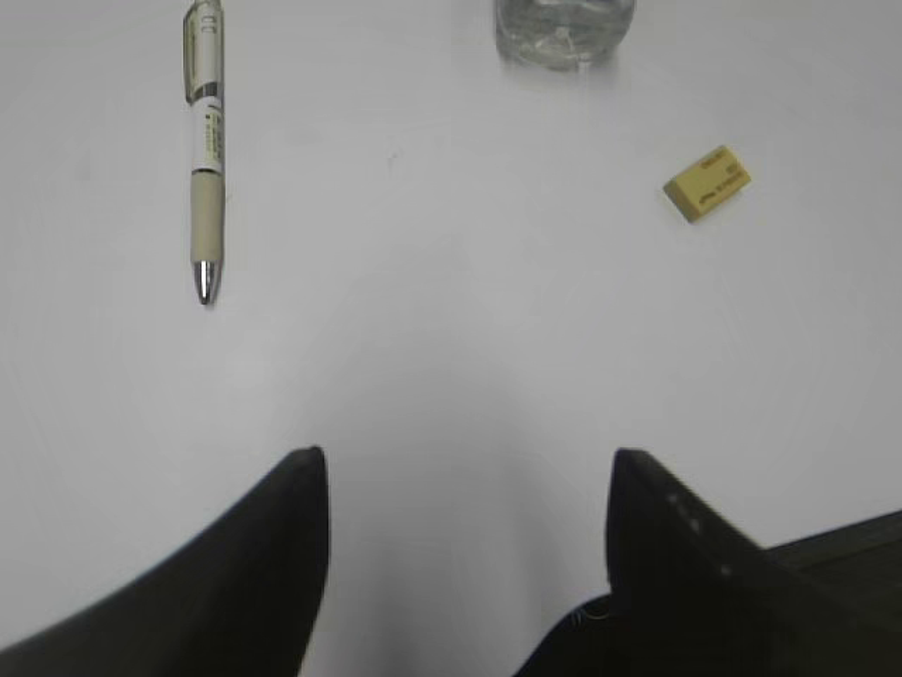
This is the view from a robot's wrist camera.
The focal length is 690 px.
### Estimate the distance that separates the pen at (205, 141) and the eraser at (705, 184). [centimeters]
21.7 centimeters

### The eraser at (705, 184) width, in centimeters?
2.2 centimeters

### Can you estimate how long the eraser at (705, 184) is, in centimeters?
3.5 centimeters

